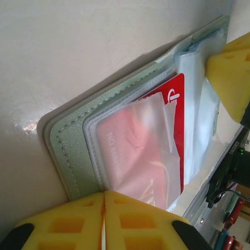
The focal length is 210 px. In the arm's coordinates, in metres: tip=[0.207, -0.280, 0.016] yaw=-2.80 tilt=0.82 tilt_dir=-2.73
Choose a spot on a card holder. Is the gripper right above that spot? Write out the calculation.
Card holder: pixel (68, 157)
Spot straight below the gripper: (98, 198)
Error right in the picture: about -0.016 m
Error up in the picture: about 0.030 m
Picture right, in the arm's axes = (cos(yaw), sin(yaw)) = (cos(-2.80), sin(-2.80)) = (-0.942, -0.335)
Picture up, in the arm's axes = (-sin(yaw), cos(yaw)) = (0.335, -0.942)
Move = error right * picture right + error up * picture up = -0.016 * (-0.942, -0.335) + 0.030 * (0.335, -0.942) = (0.025, -0.023) m
New position = tip + move = (0.207, -0.280) + (0.025, -0.023) = (0.232, -0.303) m
Distance to move = sqrt(0.025^2 + (-0.023)^2) = 0.034 m
Lined up (within 0.02 m)? 0.034 >= 0.02, so no
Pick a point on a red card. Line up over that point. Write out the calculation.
Red card: pixel (178, 110)
Spot straight below the gripper: (98, 198)
Error right in the picture: about 0.053 m
Error up in the picture: about 0.031 m
Picture right, in the arm's axes = (cos(yaw), sin(yaw)) = (cos(-2.80), sin(-2.80)) = (-0.942, -0.335)
Picture up, in the arm's axes = (-sin(yaw), cos(yaw)) = (0.335, -0.942)
Move = error right * picture right + error up * picture up = 0.053 * (-0.942, -0.335) + 0.031 * (0.335, -0.942) = (-0.040, -0.047) m
New position = tip + move = (0.207, -0.280) + (-0.040, -0.047) = (0.167, -0.327) m
Distance to move = sqrt((-0.040)^2 + (-0.047)^2) = 0.062 m
Lined up before the move (within 0.02 m)? 0.062 >= 0.02, so no
